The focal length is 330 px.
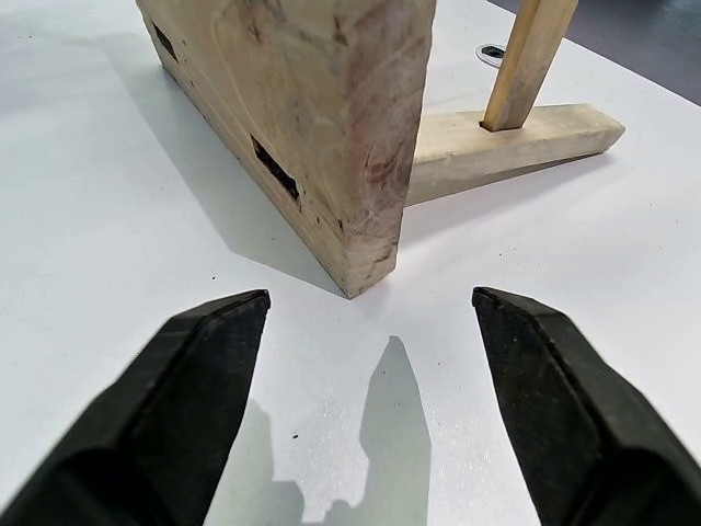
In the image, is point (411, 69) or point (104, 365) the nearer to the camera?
point (411, 69)

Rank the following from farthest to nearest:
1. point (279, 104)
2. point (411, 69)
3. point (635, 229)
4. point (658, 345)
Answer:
point (635, 229)
point (658, 345)
point (279, 104)
point (411, 69)

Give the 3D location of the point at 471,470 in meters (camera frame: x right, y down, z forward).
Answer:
(0.038, 0.065, 0.113)

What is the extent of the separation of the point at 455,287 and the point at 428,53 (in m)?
0.100

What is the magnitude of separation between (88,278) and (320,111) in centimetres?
12.7

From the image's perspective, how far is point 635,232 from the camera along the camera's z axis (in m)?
0.191

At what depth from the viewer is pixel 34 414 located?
0.360 feet

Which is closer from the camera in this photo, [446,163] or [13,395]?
[13,395]

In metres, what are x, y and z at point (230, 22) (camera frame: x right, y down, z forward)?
(-0.042, -0.084, 0.108)

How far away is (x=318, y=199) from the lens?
0.385 feet

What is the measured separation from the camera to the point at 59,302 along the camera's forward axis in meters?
0.134

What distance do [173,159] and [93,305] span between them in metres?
0.098

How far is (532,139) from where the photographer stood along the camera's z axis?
0.618 ft

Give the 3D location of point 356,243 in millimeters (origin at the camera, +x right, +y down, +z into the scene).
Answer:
(-1, -13, 118)

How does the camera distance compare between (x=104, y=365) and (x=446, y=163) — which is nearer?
(x=104, y=365)

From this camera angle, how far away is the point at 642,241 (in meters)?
0.187

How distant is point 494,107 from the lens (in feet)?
0.594

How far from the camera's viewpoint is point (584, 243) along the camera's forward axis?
18.2 cm

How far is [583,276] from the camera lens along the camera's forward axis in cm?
16.7

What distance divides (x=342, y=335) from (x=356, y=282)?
23 millimetres

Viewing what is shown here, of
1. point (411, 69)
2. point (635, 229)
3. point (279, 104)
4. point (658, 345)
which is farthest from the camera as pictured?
point (635, 229)

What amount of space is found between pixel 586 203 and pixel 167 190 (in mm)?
242

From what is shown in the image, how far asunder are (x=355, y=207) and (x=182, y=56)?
0.530 ft
